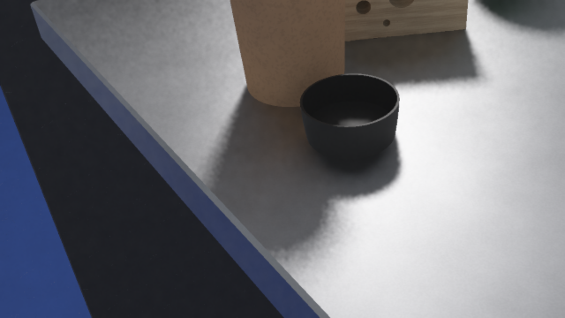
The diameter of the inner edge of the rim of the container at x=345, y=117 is 0.043 m.
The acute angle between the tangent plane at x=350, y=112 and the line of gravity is 90 deg.
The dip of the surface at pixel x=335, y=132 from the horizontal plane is 87 deg.
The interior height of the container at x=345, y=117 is 0.014 m.
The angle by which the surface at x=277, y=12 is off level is 87 deg.
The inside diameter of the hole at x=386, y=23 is 0.004 m.
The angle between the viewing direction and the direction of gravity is 53 deg.
